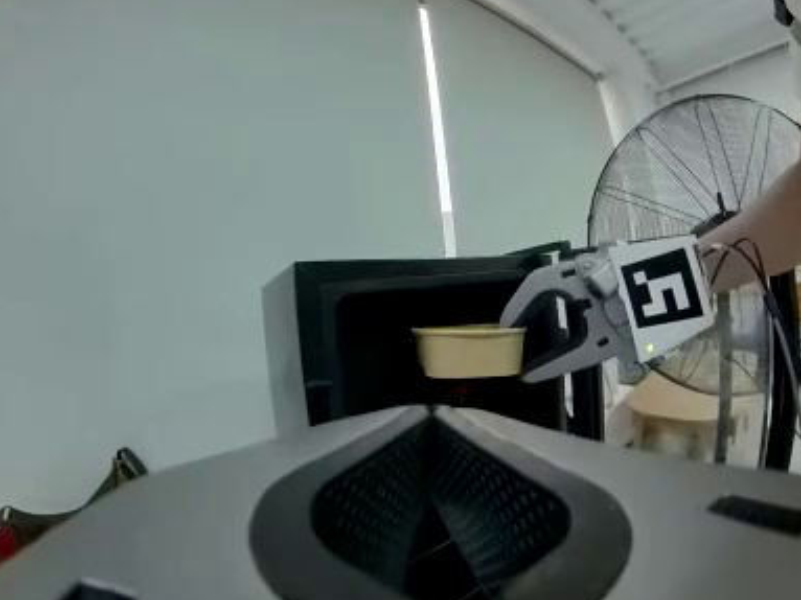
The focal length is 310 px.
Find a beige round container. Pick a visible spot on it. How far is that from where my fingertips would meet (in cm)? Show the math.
Where the fingertips would meet: pixel (442, 400), depth ≈ 11.0 cm
Beige round container: pixel (450, 350), depth ≈ 29.4 cm
Forward = object depth - fingertip depth = 29.4 - 11.0 = 18.4 cm
Right of the fingertips ≈ 2.0 cm
Down from the fingertips ≈ 3.7 cm
Distance = √(forward² + right² + down²) = √(18.4² + 2.0² + 3.7²) = 18.9 cm
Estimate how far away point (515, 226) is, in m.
1.337
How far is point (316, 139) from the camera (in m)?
0.913
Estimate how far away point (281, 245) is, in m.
0.826
